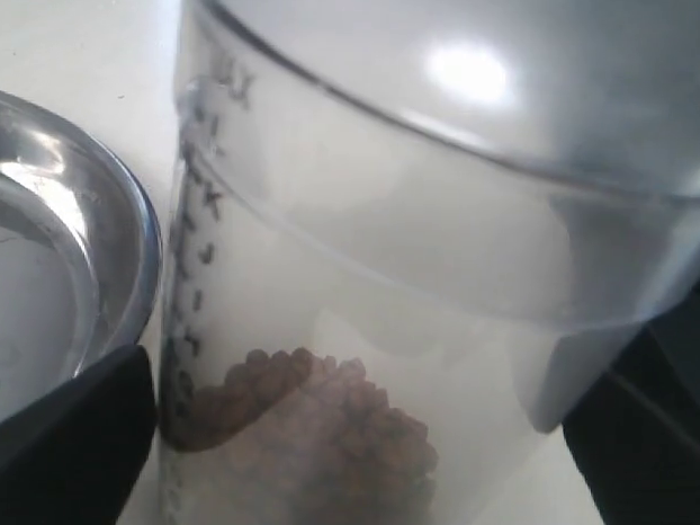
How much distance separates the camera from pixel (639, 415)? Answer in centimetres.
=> The depth is 8.6 cm.
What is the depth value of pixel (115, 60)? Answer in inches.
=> Around 14.9 in.
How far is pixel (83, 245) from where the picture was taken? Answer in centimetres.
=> I'd say 23.3 cm.
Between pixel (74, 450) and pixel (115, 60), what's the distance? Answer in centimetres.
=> Straight line: 36.2 cm.
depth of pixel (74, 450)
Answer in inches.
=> Somewhere near 3.2 in.
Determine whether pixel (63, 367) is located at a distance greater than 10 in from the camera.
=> No.
